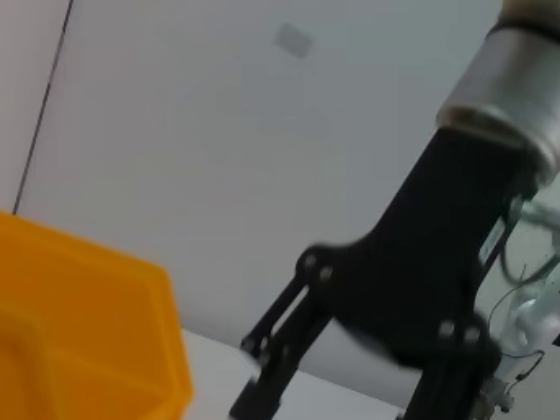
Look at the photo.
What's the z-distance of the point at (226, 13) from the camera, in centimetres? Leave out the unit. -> 84.2
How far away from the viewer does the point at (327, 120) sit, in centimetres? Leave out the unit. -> 82.8
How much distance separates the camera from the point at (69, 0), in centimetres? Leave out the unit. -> 88.1
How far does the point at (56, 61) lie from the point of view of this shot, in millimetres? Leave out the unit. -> 890
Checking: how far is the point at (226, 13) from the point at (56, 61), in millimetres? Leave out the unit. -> 163
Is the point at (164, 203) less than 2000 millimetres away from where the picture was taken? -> yep
